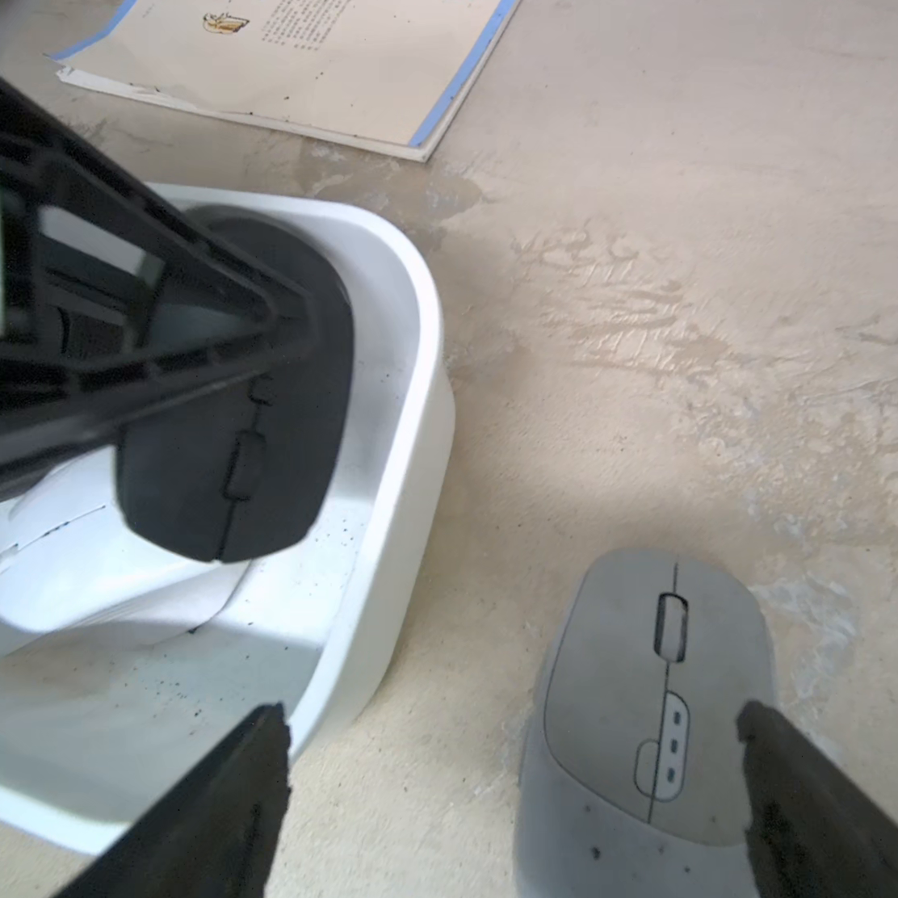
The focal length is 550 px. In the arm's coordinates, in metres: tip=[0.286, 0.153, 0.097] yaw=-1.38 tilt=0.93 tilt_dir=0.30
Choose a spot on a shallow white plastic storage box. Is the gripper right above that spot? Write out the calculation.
Shallow white plastic storage box: at (299, 637)
Spot straight below the gripper: (543, 737)
Offset right in the picture: about -0.089 m
Offset up in the picture: about 0.027 m
Picture right, in the arm's axes = (cos(yaw), sin(yaw)) = (cos(-1.38), sin(-1.38)) = (0.190, -0.982)
Picture up, in the arm's axes = (-sin(yaw), cos(yaw)) = (0.982, 0.190)
Move = offset right * picture right + offset up * picture up = -0.089 * (0.190, -0.982) + 0.027 * (0.982, 0.190) = (0.010, 0.093) m
New position = tip + move = (0.286, 0.153) + (0.010, 0.093) = (0.296, 0.246) m
Distance to move = sqrt(0.010^2 + 0.093^2) = 0.094 m
Lined up (within 0.02 m)? 0.094 >= 0.02, so no
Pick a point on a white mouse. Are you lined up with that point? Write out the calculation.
White mouse: at (67, 570)
Spot straight below the gripper: (543, 737)
Offset right in the picture: about -0.160 m
Offset up in the picture: about 0.043 m
Picture right, in the arm's axes = (cos(yaw), sin(yaw)) = (cos(-1.38), sin(-1.38)) = (0.190, -0.982)
Picture up, in the arm's axes = (-sin(yaw), cos(yaw)) = (0.982, 0.190)
Move = offset right * picture right + offset up * picture up = -0.160 * (0.190, -0.982) + 0.043 * (0.982, 0.190) = (0.012, 0.165) m
New position = tip + move = (0.286, 0.153) + (0.012, 0.165) = (0.298, 0.318) m
Distance to move = sqrt(0.012^2 + 0.165^2) = 0.165 m
Lined up (within 0.02 m)? 0.165 >= 0.02, so no
